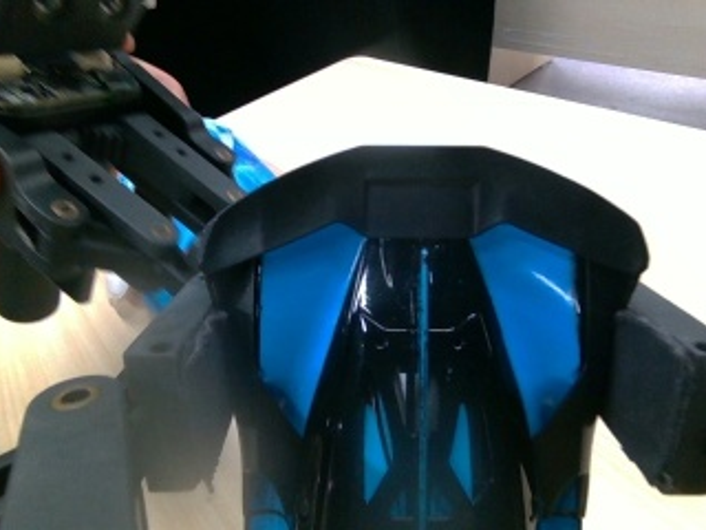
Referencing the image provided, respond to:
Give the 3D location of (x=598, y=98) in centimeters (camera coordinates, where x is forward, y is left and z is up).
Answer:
(147.7, -77.1, 52.2)

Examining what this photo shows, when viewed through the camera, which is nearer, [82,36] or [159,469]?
[159,469]

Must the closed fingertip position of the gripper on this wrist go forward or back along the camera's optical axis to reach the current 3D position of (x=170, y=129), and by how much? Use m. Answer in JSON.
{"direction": "forward", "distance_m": 0.051}

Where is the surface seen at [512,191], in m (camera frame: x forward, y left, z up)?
(0.070, -0.024, 0.011)

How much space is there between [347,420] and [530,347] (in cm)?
3.1

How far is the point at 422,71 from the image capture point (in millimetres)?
577

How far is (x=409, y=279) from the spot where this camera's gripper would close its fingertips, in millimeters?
38

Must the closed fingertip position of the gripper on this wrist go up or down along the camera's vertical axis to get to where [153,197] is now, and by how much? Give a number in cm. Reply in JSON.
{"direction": "up", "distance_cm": 2.9}

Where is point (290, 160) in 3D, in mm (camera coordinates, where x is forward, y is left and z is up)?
(469, 61, 102)

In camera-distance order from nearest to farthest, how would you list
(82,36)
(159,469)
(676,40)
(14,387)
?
(159,469) → (82,36) → (14,387) → (676,40)

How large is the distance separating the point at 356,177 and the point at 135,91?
0.117m

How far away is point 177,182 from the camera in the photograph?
0.507 ft

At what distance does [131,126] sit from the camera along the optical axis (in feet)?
0.498

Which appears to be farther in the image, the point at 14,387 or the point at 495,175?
the point at 14,387

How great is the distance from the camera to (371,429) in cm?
7.7

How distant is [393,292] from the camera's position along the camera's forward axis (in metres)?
0.075

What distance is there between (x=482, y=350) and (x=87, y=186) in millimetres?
107

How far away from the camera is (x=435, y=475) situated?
77 millimetres

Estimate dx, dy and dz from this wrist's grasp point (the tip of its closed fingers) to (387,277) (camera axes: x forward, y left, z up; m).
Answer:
(-0.038, 0.006, 0.004)

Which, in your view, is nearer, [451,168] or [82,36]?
[451,168]

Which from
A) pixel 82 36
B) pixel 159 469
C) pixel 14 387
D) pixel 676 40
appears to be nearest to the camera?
pixel 159 469

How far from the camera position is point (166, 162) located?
15.2 centimetres

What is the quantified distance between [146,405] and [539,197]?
6.3cm

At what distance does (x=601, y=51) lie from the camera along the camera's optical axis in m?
1.458

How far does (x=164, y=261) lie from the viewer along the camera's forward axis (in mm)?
124
